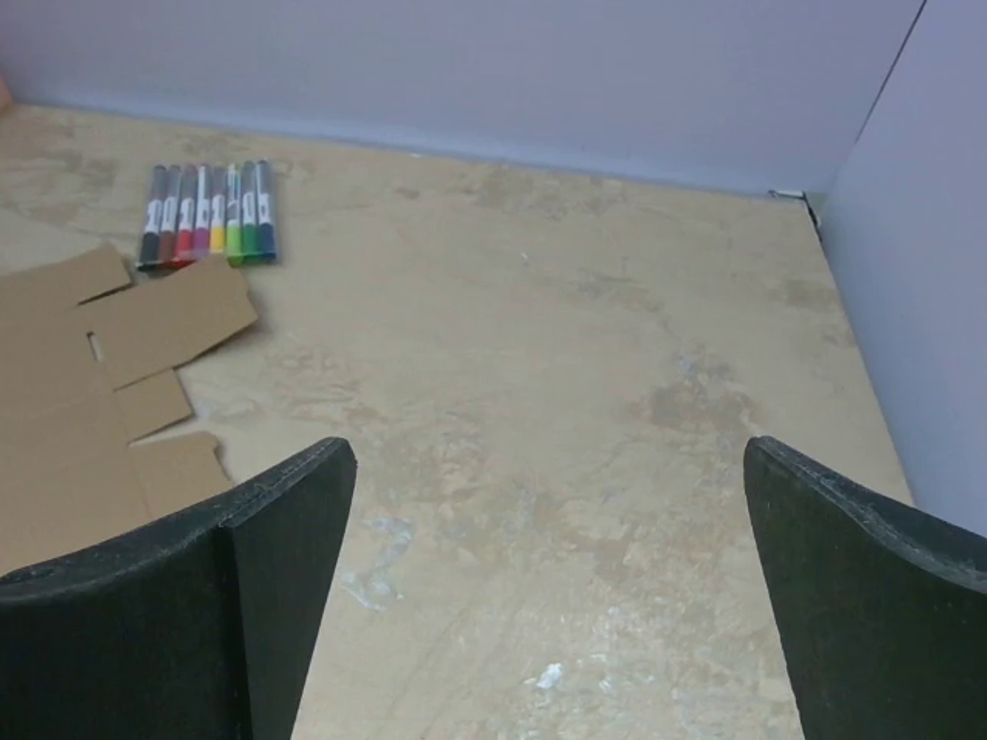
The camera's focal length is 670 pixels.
[request] Looking down the gripper's axis, how far ahead of the tips is the plain brown cardboard paper box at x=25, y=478?
[reply] 12 centimetres
[request] On which side, left or right, of the fingers is the plain brown cardboard paper box?
[reply] Left
